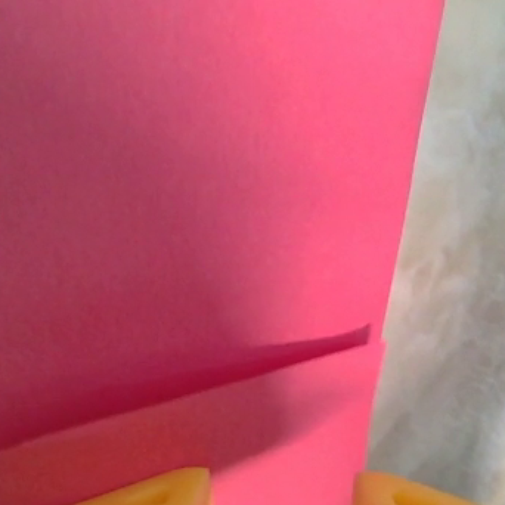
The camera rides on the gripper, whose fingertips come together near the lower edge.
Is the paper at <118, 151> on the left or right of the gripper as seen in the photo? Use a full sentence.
Relative to the gripper, the paper at <118, 151> is on the left.
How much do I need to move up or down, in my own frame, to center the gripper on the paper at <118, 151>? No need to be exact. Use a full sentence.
In the end effector frame, the vertical misalignment between the approach axis and the paper at <118, 151> is 2 in up.
